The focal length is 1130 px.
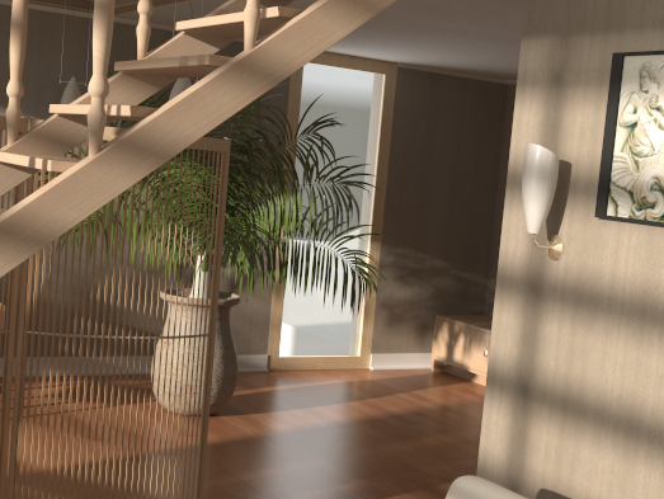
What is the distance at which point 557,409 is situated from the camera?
11.3 ft

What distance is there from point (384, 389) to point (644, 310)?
5.09 m

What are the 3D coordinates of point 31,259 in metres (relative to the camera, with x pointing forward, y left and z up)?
(4.27, 1.10, -0.04)

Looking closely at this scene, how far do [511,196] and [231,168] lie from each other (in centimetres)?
343

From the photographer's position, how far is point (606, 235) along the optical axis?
3.30 m

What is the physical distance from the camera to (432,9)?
18.6ft

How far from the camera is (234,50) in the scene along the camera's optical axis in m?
8.10

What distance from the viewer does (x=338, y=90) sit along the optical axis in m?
8.54

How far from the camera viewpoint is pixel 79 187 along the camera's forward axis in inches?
121

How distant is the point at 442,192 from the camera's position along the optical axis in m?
9.06

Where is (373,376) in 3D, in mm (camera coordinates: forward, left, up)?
(8603, -321, -972)

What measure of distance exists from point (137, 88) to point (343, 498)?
2.31 metres

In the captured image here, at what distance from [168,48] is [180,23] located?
0.10 metres

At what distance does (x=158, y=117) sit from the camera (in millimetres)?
3160

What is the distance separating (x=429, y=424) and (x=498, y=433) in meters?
3.42

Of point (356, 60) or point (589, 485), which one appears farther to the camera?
point (356, 60)

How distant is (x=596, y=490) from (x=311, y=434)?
3465 mm

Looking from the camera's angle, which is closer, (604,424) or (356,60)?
(604,424)

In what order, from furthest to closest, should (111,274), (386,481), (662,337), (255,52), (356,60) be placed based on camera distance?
(356,60)
(111,274)
(386,481)
(255,52)
(662,337)

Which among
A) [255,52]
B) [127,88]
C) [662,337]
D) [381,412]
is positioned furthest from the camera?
[381,412]

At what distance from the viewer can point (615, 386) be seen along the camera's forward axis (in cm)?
323

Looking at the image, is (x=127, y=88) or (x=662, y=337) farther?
(x=127, y=88)

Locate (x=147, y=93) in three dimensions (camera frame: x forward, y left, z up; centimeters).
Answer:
(410, 65, 55)
